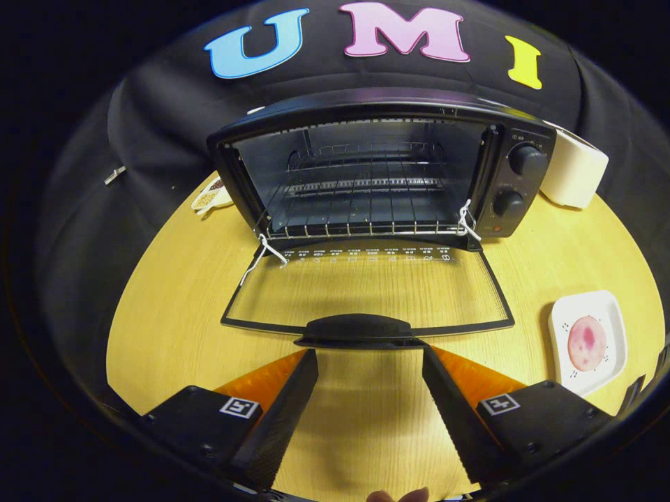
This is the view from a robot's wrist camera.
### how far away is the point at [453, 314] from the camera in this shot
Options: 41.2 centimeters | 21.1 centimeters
21.1 centimeters

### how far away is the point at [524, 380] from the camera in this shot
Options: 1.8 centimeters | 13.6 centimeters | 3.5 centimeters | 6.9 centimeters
13.6 centimeters

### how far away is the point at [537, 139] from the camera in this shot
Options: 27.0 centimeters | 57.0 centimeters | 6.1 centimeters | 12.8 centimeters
12.8 centimeters

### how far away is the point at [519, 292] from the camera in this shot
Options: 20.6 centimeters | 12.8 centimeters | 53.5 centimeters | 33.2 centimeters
20.6 centimeters

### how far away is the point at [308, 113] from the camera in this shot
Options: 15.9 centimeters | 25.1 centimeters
15.9 centimeters

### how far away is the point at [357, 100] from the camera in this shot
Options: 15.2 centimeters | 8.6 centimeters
15.2 centimeters

